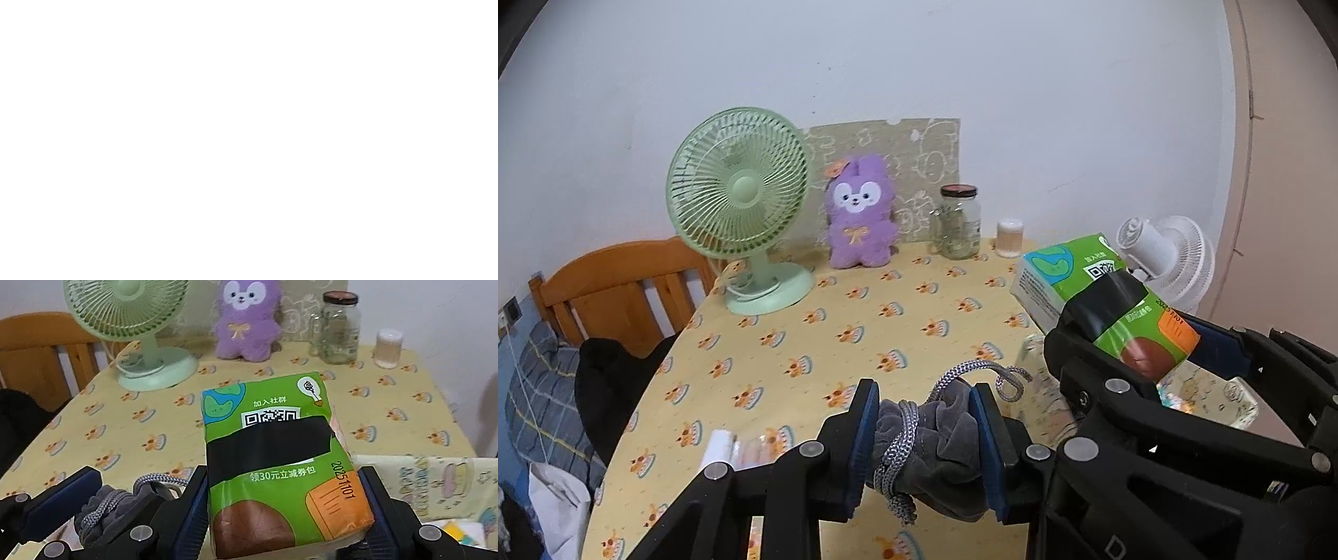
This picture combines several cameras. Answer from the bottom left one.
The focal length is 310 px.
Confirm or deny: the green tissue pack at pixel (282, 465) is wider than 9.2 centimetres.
No.

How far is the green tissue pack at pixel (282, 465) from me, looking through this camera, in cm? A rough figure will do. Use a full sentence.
The camera's distance to the green tissue pack at pixel (282, 465) comes out to 10 centimetres.

